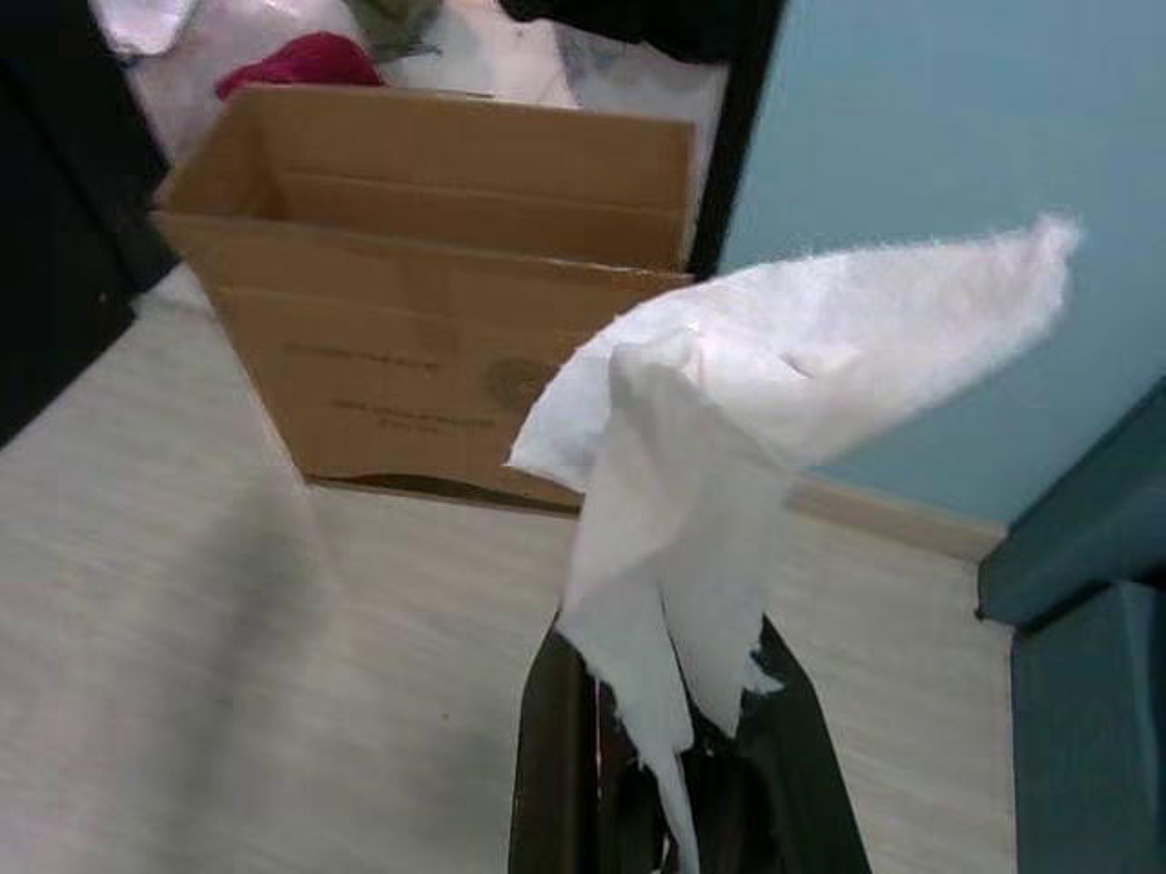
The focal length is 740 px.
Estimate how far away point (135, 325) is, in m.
1.039
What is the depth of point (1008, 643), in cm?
83.2
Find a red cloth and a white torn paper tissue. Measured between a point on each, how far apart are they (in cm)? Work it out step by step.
Red cloth: at (317, 59), depth ≈ 112.9 cm
White torn paper tissue: at (698, 454), depth ≈ 7.6 cm
Offset across the image ≈ 70.4 cm
Depth offset = 112.9 - 7.6 = 105.3 cm
Total distance = √(offset across the image² + depth offset²) = √(70.4² + 105.3²) = 126.7 cm
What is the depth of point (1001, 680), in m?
0.808
